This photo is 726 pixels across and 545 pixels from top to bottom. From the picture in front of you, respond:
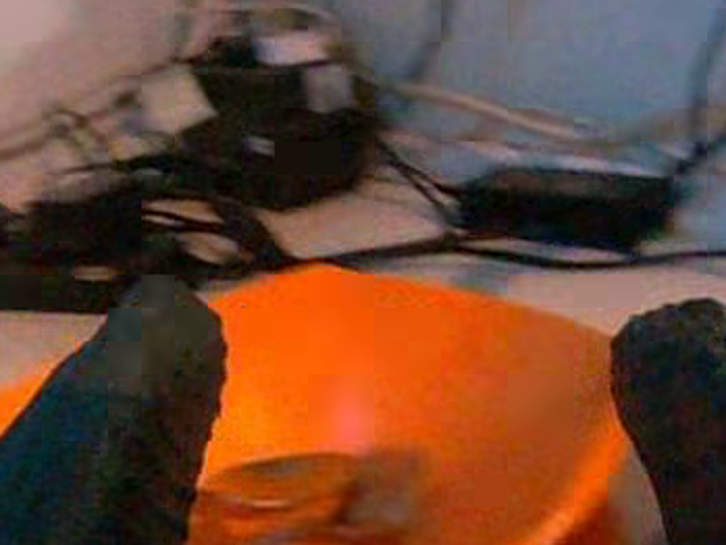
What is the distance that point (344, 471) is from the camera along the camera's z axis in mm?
291

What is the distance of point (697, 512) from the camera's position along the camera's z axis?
81 mm

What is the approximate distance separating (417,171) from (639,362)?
0.520 meters

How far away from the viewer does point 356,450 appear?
0.301m

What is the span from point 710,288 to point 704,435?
368 millimetres

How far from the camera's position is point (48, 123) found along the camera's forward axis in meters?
0.728

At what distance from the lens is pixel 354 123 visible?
65.3cm

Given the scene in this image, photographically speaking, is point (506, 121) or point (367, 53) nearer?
point (506, 121)

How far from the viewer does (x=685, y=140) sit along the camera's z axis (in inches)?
18.18

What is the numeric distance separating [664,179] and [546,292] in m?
0.102

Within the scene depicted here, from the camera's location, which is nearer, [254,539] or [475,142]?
[254,539]

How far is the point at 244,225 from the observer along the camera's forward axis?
54.6cm

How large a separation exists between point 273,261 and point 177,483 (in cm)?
44.4

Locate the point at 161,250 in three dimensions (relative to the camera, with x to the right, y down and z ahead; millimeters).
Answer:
(-127, -14, 521)

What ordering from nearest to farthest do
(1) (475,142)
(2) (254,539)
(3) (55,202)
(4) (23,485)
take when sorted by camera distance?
(4) (23,485), (2) (254,539), (3) (55,202), (1) (475,142)

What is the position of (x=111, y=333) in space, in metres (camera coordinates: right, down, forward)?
(-0.027, 0.006, 0.088)

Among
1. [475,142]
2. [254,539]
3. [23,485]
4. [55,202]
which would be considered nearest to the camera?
[23,485]

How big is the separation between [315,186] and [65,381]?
0.569m

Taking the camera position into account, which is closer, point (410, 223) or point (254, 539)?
point (254, 539)

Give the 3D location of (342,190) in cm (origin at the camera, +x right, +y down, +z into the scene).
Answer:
(-1.6, -6.7, 66.1)

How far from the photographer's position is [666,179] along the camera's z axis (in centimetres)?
47.2

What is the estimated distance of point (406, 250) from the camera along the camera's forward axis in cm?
51.1

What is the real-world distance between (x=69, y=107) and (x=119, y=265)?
29.1 cm
